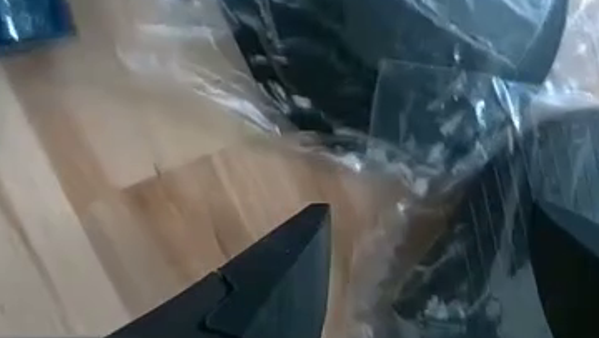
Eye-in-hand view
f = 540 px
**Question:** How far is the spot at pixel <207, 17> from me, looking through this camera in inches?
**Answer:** Approx. 4.2 inches

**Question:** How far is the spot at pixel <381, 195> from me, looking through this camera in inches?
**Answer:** Approx. 4.6 inches

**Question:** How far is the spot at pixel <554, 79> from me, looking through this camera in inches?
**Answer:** Approx. 4.5 inches

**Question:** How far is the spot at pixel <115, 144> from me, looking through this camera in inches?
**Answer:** Approx. 4.5 inches

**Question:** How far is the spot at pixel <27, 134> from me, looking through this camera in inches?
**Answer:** Approx. 4.4 inches

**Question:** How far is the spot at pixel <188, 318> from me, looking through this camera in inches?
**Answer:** Approx. 2.6 inches

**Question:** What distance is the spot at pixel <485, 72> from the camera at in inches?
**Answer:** Approx. 4.3 inches

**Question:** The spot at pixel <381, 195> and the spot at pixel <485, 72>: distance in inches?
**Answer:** Approx. 1.4 inches

